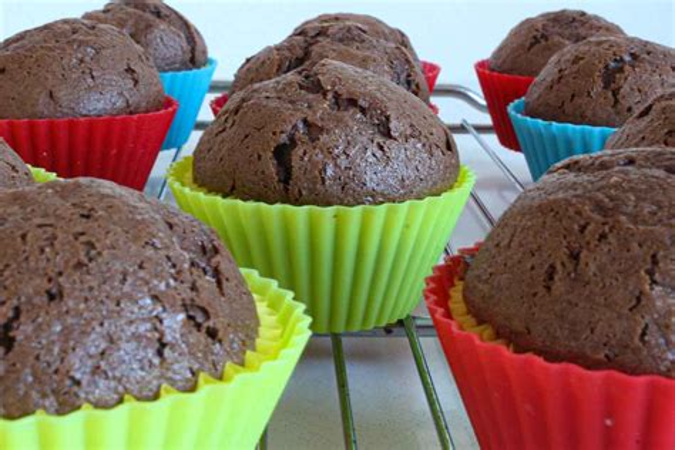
1. whats closer to the camera the red silicone baking cup @ (224, 101) or the chocolate muffin @ (325, 143)
A) the red silicone baking cup
B) the chocolate muffin
B
2. Which is the far one, the lime green silicone baking cup @ (333, 248) or the blue silicone baking cup @ (553, 138)?
A) the lime green silicone baking cup
B) the blue silicone baking cup
B
3. The red silicone baking cup @ (224, 101) and the blue silicone baking cup @ (553, 138): distance?
A) 2.3 inches
B) 4.3 inches
B
4. depth check: the muffin in red silicone cup @ (530, 60) beyond the muffin in yellow silicone cup @ (331, 191)?
A) Yes
B) No
A
5. State how much farther from the camera the surface at (61, 30) is than the surface at (128, 379).
A) 11.0 inches
B) 6.5 inches
C) 18.6 inches
D) 3.8 inches
B
6. The chocolate muffin @ (325, 143) from the lime green silicone baking cup @ (333, 248), distance?
A) 2.0 inches
B) 1.0 inches
B
7. how far is the surface at (205, 264) from the surface at (61, 30) in real life
A) 4.3 inches
B) 6.6 inches
C) 10.1 inches
B
